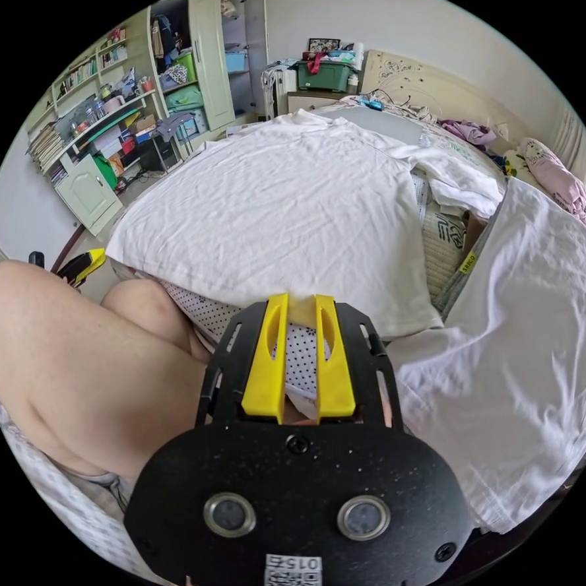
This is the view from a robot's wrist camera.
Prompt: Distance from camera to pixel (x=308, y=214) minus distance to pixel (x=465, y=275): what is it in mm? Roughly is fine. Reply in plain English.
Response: How much farther pixel (x=308, y=214) is than pixel (x=465, y=275) from the camera: 105 mm.

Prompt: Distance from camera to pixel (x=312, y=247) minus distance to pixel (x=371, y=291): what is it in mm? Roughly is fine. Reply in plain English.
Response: How much farther pixel (x=312, y=247) is than pixel (x=371, y=291) from the camera: 31 mm.

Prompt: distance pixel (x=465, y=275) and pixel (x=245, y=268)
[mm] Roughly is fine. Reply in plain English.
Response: Between pixel (x=465, y=275) and pixel (x=245, y=268), the distance is 263 mm.

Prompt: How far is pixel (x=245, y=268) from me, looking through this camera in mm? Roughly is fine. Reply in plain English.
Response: Pixel (x=245, y=268) has a depth from the camera of 221 mm.

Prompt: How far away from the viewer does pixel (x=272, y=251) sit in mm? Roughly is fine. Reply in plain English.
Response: Seen from the camera, pixel (x=272, y=251) lies at a depth of 232 mm.

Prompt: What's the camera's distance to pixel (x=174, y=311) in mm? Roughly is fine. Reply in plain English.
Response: The depth at pixel (x=174, y=311) is 249 mm.

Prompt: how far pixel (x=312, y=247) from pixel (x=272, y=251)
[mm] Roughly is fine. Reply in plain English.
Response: The vector from pixel (x=312, y=247) to pixel (x=272, y=251) has a length of 50 mm.

